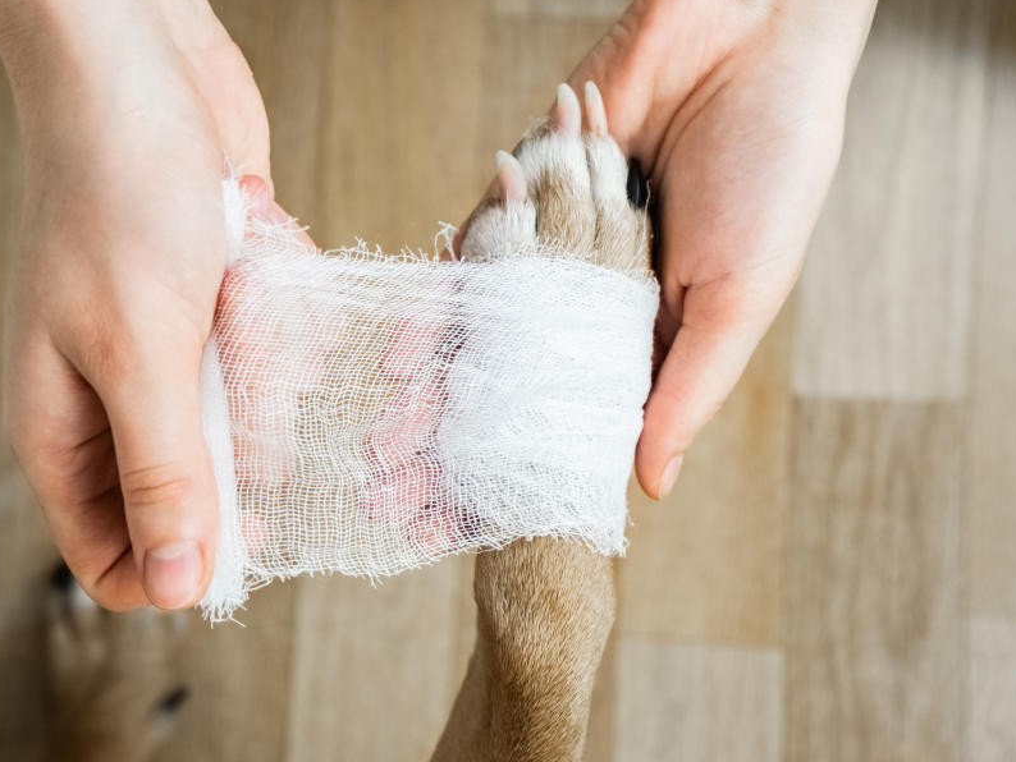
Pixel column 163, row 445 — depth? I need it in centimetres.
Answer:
32.1
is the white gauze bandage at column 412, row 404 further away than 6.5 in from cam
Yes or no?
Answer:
Yes
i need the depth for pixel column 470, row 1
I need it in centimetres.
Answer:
50.7
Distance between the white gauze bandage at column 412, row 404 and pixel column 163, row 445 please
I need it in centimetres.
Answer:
5.8
